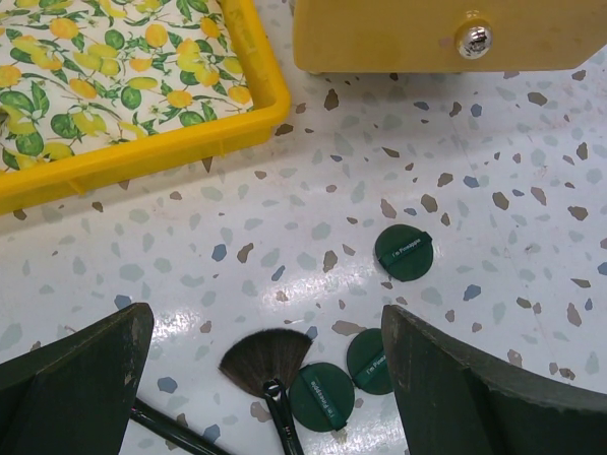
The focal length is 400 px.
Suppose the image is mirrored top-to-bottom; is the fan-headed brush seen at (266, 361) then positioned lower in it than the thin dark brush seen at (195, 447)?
yes
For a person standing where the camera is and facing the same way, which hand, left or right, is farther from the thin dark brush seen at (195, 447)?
right
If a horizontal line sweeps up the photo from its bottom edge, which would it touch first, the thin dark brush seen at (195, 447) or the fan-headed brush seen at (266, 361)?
the thin dark brush
